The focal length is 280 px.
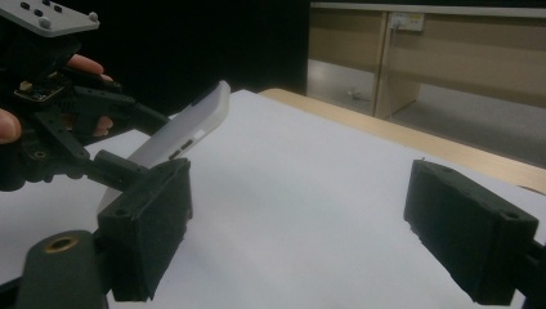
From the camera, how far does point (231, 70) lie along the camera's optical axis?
4.562ft

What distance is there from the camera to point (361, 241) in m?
0.282

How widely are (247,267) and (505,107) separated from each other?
2.366 metres

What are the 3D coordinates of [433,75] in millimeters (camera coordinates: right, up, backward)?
(854, 425, -1483)

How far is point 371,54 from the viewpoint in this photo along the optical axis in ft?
5.462

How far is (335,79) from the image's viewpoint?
2603mm

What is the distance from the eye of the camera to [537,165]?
1392 millimetres

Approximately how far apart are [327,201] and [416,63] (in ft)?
4.877

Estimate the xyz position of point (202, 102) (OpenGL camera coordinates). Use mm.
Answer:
(-59, 44, -234)

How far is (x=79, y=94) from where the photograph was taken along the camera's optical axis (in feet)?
0.749

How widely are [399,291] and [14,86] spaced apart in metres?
0.326

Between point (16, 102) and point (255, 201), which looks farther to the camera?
point (255, 201)

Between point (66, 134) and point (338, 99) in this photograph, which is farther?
point (338, 99)

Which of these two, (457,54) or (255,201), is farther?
(457,54)

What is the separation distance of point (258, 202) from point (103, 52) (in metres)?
0.830

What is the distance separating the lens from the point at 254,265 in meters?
0.266

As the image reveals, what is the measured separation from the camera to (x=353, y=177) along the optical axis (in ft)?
1.217

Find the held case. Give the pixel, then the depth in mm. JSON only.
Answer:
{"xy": [183, 133], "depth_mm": 207}
